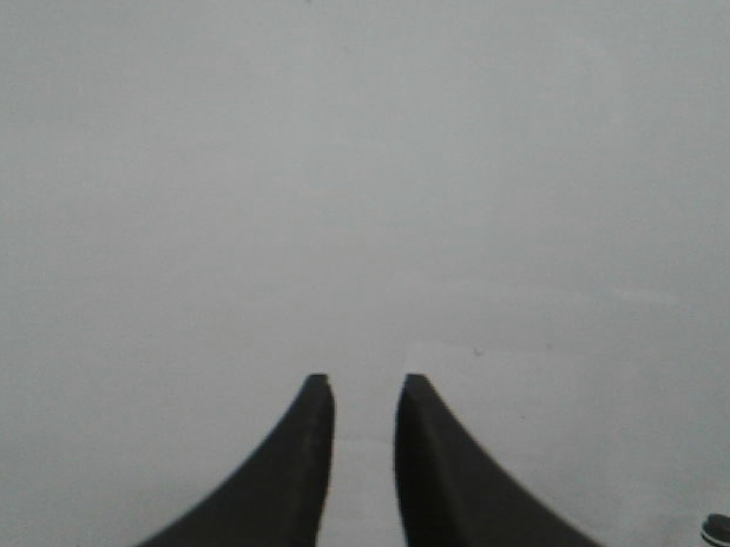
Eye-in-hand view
Input: What's the length of the vector from the surface at <131, 190> to the surface at <181, 449>?
Output: Around 11.9 cm.
Input: What's the distance from my viewpoint to the surface at <576, 500>?
Output: Around 27.1 cm.
Input: From this vantage point, how far off is the surface at <181, 449>?
Output: Around 26.9 cm.
Input: Is the camera more than 20 cm away from the surface at <67, 429>?
Output: Yes.
Input: At what distance from the camera does the surface at <17, 265> appear?
Output: Around 26.1 cm.
Input: distance from camera to the surface at <103, 429>?
Output: Around 26.7 cm.
